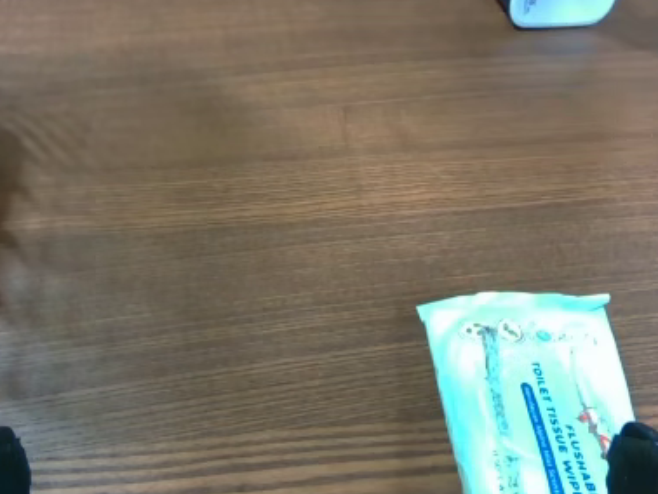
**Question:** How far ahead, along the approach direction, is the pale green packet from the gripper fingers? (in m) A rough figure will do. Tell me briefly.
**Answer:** Roughly 0.10 m.

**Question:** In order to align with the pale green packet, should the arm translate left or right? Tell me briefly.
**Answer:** Right!

